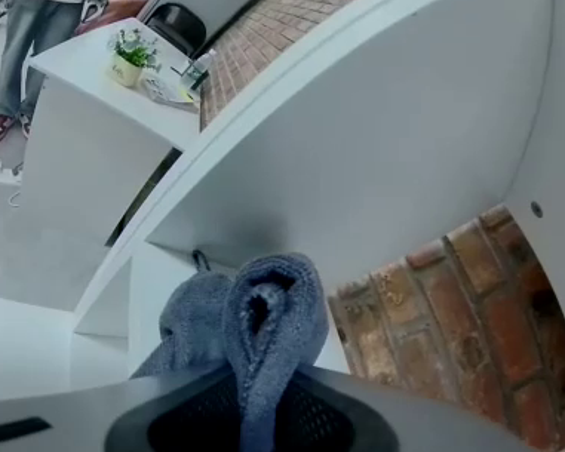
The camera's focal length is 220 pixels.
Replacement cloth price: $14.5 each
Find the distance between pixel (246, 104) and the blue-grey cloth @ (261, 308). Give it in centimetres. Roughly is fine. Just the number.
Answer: 8
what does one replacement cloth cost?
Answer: $14.5
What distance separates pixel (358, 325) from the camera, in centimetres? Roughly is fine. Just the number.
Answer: 31
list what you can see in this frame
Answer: A blue-grey cloth at the gripper, white shelving, brick-patterned surfaces, a white table with a potted plant and some other items, a dark chair and part of a person.
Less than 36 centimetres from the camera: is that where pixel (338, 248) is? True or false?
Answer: True
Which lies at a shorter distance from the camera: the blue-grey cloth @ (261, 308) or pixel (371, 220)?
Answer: blue-grey cloth @ (261, 308)
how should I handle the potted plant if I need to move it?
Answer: Grip it by the yellowish pot rather than the leaves, and keep it upright.
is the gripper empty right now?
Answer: No, it's holding something.
